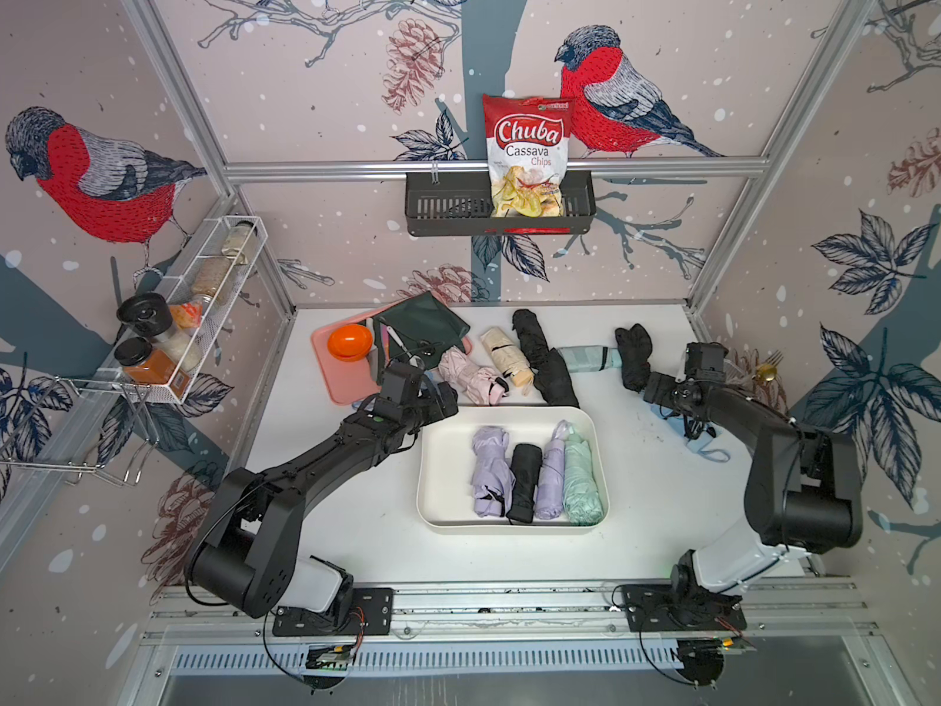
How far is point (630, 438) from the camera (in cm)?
96.3
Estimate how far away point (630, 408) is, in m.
1.025
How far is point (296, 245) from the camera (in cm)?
113.0
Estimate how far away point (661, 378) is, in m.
0.884
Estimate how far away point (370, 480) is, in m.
0.894
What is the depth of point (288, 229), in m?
1.092
